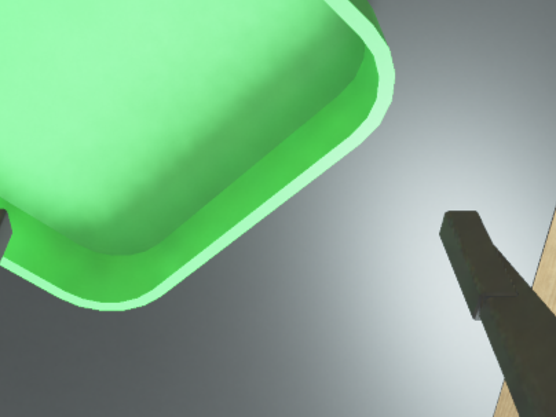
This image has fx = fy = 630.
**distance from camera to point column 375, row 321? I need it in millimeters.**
377 millimeters

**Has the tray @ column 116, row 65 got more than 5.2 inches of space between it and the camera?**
Yes

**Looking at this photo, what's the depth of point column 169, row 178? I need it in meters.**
0.30 meters

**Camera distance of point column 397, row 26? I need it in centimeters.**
26 centimeters

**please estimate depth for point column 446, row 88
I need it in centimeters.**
28 centimeters

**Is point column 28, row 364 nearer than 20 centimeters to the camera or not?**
No

